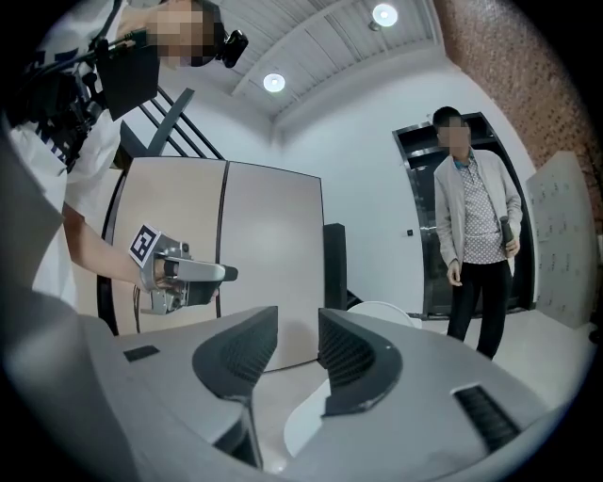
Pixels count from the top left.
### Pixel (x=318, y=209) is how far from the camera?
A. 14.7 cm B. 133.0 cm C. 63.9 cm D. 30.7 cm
B.

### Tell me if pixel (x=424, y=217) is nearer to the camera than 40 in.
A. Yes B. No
B.

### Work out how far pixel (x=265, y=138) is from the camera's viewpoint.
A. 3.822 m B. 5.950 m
A.

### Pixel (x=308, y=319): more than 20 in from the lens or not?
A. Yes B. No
A.

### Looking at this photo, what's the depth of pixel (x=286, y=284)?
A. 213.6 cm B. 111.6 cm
B.

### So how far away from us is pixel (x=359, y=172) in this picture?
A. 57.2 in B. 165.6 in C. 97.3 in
C.

